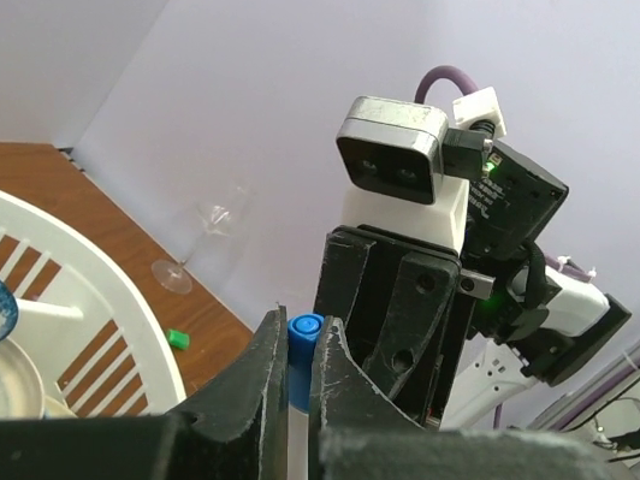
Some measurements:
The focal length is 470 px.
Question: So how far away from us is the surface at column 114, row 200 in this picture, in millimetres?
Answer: 964 mm

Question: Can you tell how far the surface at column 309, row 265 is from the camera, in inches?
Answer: 35.5 in

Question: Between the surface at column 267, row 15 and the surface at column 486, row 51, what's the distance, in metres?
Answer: 0.386 m

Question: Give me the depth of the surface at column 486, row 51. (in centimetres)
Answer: 76.5 cm

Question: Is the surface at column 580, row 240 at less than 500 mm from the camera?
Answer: no

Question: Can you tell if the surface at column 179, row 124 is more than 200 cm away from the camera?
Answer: no

